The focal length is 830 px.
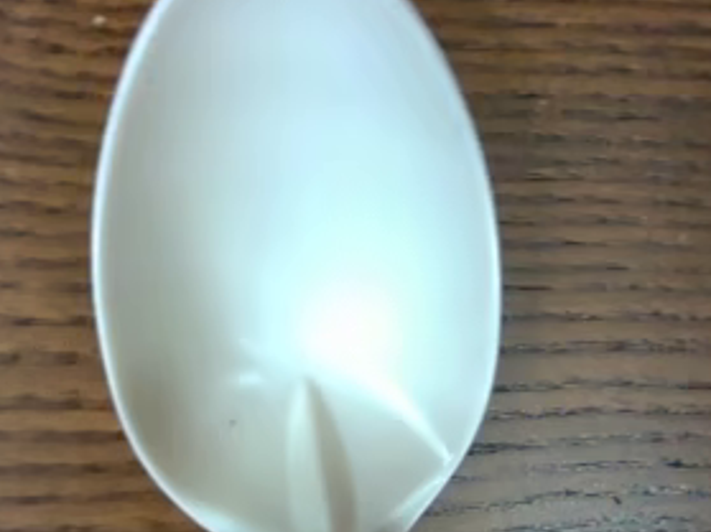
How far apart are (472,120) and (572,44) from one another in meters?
0.01

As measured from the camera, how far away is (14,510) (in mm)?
87

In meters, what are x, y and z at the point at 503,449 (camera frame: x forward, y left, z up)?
(0.095, -0.017, -0.021)

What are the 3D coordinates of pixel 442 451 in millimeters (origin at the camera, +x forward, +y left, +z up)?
(85, -9, -19)

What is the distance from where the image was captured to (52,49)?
76 mm

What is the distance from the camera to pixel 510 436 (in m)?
0.10

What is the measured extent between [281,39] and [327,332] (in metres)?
0.03

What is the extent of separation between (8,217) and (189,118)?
0.02m

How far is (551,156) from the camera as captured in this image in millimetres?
87

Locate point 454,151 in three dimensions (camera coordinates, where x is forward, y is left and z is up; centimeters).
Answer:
(7.9, -0.9, 1.1)

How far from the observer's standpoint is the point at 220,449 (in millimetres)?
82

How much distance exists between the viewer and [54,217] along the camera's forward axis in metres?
0.08

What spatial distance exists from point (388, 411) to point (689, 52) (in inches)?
1.88

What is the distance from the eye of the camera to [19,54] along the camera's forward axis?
7.6 centimetres

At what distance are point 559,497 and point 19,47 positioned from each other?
0.08 metres

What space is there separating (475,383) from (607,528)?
3.1 centimetres

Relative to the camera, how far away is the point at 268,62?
0.07 m

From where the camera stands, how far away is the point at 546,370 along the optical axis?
0.09 metres
